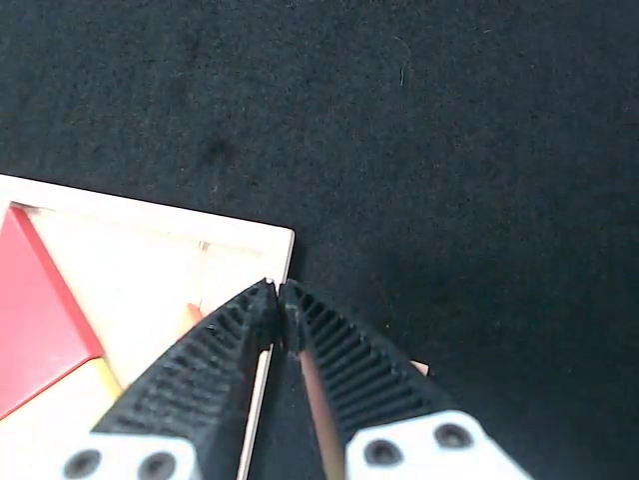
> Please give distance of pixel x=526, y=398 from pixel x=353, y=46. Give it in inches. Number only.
6
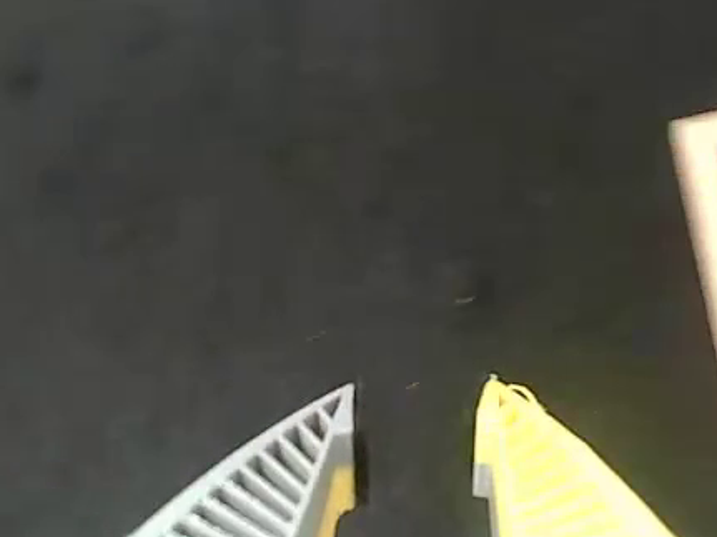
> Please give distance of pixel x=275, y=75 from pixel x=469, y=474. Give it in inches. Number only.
6
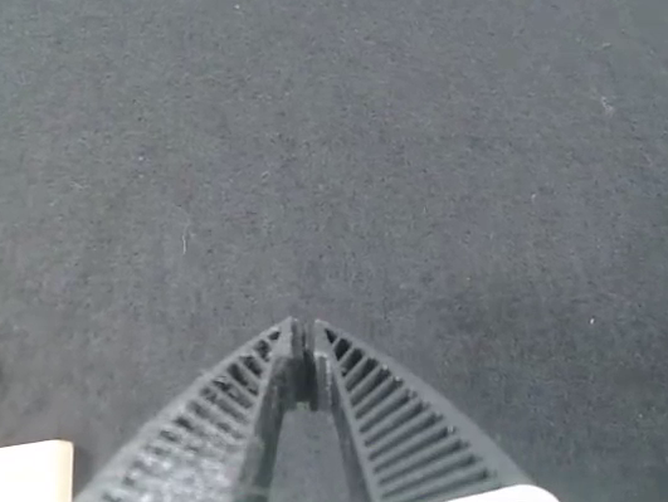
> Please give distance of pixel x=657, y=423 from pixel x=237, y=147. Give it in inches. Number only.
7
